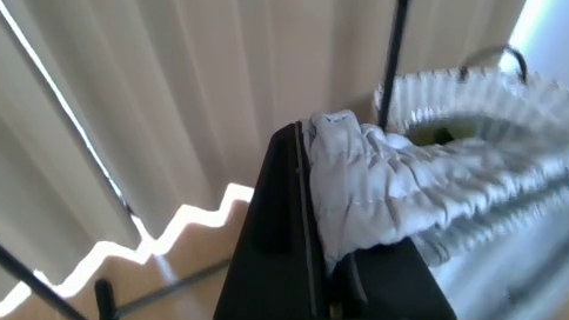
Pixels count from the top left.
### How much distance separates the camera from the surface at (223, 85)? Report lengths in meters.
About 0.886 m.

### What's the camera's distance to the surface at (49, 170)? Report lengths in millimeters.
Close to 878 mm.

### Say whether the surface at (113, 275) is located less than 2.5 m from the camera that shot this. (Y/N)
Y

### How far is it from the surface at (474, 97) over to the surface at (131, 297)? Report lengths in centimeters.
Just about 104.5 cm.

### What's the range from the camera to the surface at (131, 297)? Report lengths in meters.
Looks like 1.061 m.

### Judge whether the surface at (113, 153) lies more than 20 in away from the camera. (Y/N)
Y

